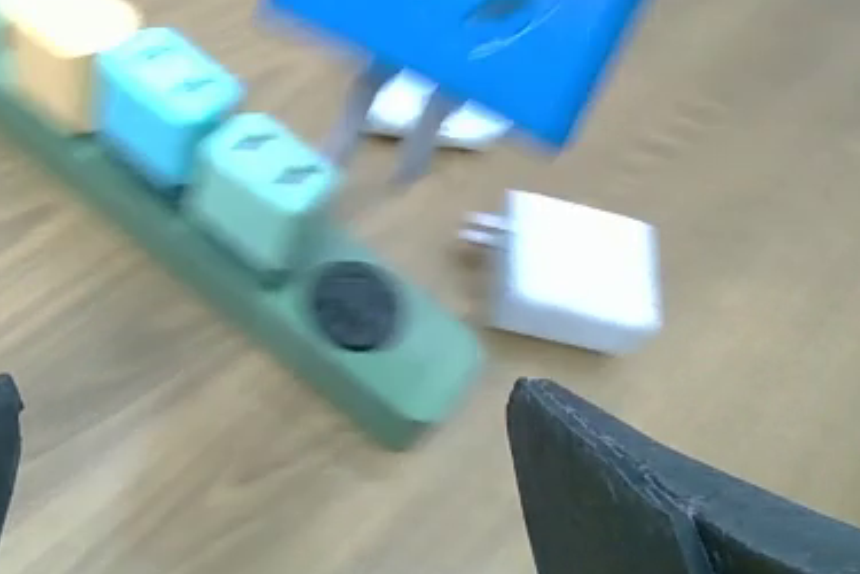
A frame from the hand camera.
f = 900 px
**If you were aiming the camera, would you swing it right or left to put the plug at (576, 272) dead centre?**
Right

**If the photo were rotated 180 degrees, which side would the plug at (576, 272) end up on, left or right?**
Left

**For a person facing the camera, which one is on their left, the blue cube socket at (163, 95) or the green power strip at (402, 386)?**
The green power strip

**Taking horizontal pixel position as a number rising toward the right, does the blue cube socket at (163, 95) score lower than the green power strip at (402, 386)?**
Yes

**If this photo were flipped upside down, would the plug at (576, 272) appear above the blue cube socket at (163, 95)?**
Yes

